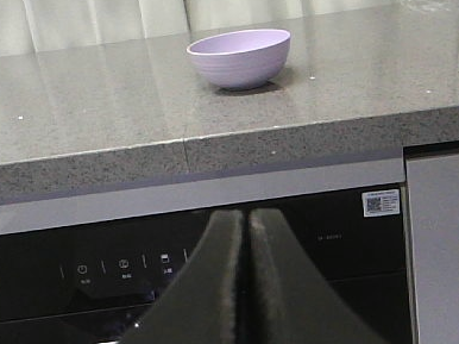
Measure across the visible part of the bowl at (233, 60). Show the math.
Actual span ~ 11.3 cm
Edges: (194, 64), (286, 55)
Apparent span = sqrt((286 - 194)**2 + (64 - 55)**2) = 92 px
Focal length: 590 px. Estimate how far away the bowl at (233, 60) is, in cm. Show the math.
Distance = focal length * actual span / apparent span = 590 * 11.3 / 92 = 72.5 cm
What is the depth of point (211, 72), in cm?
71.9
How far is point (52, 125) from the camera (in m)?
0.716
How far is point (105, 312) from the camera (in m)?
0.689
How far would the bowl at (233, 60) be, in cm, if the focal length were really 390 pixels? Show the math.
Distance = focal length * actual span / apparent span = 390 * 11.3 / 92 = 47.9 cm
